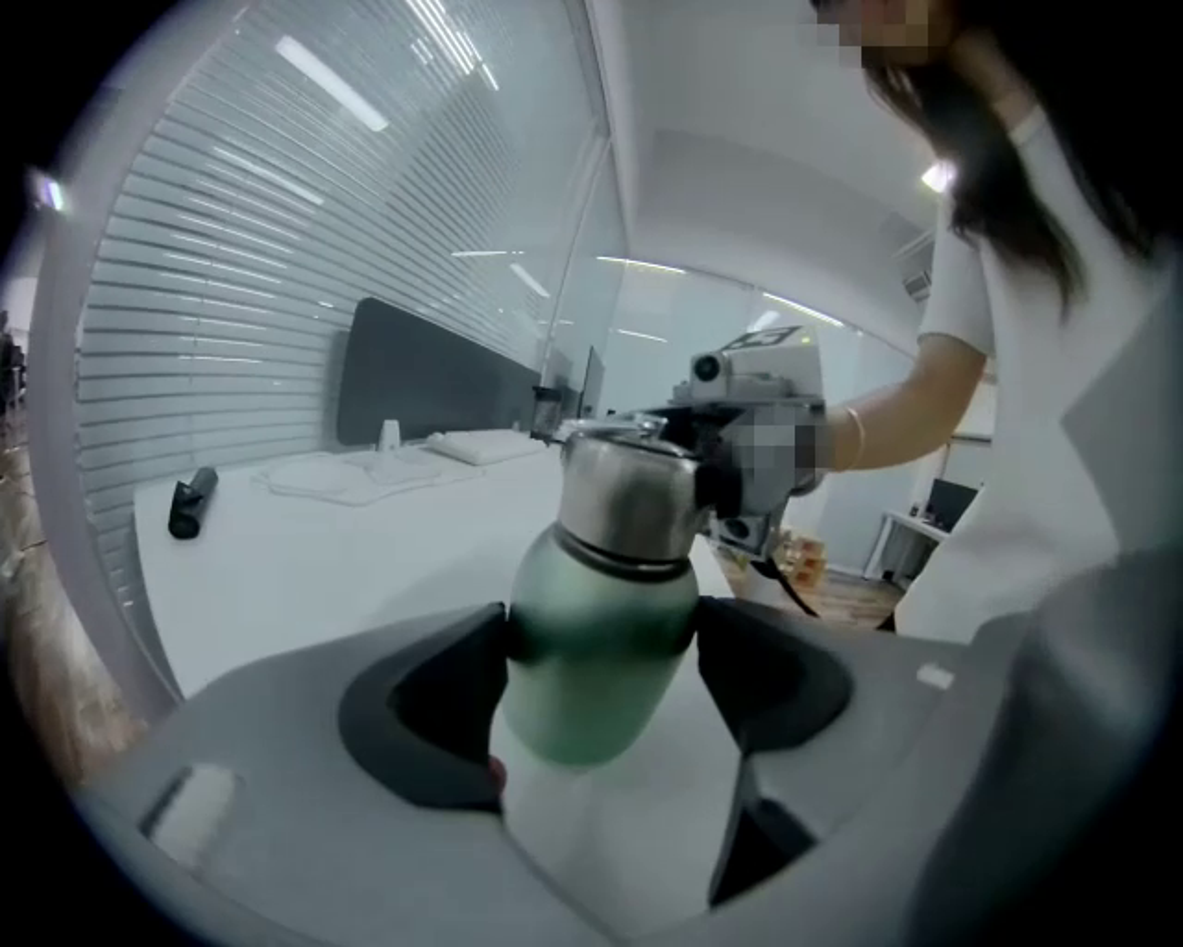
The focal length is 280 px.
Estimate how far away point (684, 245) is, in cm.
190.5
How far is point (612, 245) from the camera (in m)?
1.540
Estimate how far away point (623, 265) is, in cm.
198.8
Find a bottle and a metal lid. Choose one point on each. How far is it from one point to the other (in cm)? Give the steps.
Bottle: pixel (605, 590), depth ≈ 8.2 cm
Metal lid: pixel (631, 504), depth ≈ 8.3 cm
Gap across the image ≈ 2.8 cm
Depth gap = 8.3 - 8.2 = 0.1 cm
Straight-line distance = √(gap across the image² + depth gap²) = √(2.8² + 0.1²) = 2.8 cm
